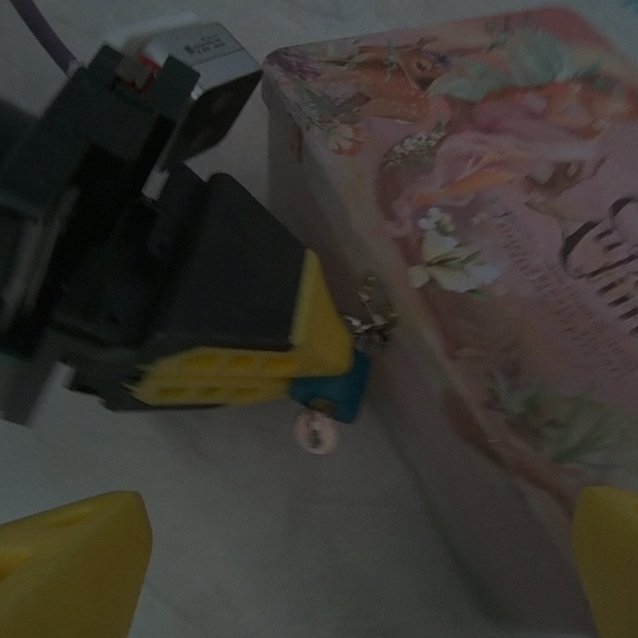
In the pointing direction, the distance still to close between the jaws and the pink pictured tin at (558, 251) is 4.8 in.
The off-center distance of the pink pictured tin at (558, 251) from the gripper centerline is 3.0 in right.
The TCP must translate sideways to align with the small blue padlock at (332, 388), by 0.3 in left.
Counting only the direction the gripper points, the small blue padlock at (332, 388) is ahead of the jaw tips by 3.0 in.
